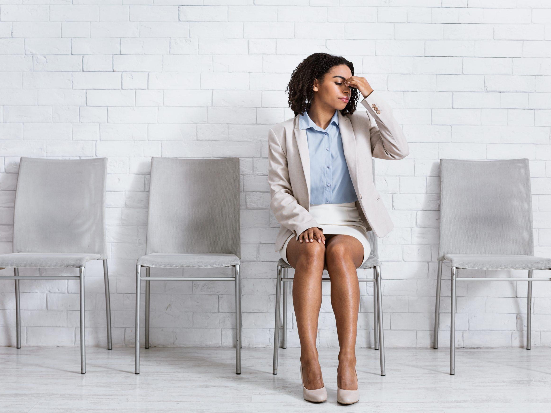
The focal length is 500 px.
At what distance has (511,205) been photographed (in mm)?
2209

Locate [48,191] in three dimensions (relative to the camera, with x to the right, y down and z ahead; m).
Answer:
(-1.04, -0.07, 2.28)

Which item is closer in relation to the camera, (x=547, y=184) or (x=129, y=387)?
(x=129, y=387)

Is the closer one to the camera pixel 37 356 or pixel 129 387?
pixel 129 387

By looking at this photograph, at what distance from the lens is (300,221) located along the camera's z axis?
5.90ft

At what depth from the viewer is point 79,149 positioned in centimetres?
237

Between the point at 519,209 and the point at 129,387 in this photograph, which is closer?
the point at 129,387

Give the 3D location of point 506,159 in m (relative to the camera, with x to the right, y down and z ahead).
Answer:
(1.08, -0.22, 2.31)

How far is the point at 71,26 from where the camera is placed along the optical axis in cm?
234

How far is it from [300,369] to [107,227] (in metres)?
1.14

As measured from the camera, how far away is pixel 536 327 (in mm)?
2319

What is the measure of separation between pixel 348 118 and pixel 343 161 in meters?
0.21

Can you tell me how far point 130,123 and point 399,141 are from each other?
4.11 ft

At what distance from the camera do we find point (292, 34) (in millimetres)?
2312

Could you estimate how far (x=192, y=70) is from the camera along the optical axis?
2338mm

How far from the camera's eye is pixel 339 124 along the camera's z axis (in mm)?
1973

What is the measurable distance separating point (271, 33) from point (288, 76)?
0.21m

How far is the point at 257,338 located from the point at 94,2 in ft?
5.76

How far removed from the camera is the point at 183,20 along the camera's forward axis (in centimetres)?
233

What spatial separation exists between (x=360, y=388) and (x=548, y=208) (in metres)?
1.32

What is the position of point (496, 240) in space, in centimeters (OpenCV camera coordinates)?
(99, 15, 220)
